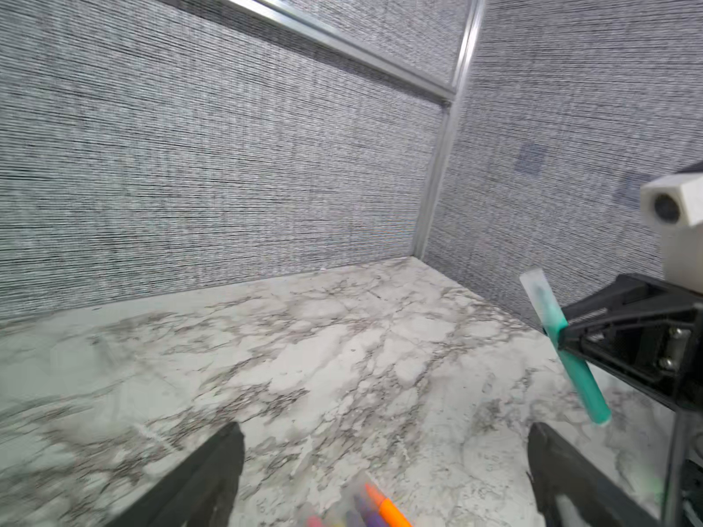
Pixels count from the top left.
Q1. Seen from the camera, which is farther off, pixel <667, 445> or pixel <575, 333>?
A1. pixel <667, 445>

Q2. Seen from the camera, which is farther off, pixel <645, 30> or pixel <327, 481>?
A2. pixel <645, 30>

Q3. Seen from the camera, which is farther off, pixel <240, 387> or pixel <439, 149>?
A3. pixel <439, 149>

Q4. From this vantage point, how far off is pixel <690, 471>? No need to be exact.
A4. 32cm

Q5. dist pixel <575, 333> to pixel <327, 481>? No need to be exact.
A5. 28cm

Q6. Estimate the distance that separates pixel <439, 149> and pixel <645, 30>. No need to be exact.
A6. 49cm

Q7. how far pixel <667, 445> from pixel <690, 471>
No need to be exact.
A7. 13cm

